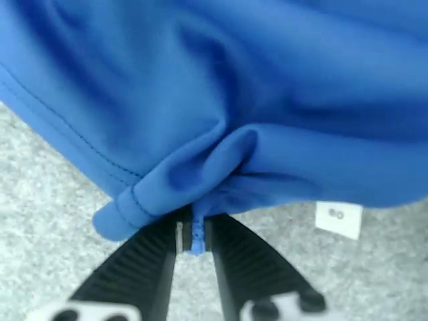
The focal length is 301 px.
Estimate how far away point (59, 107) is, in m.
0.105
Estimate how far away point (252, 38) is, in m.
0.098
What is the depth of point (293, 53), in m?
0.098
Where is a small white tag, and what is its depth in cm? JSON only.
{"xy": [338, 218], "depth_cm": 12.3}
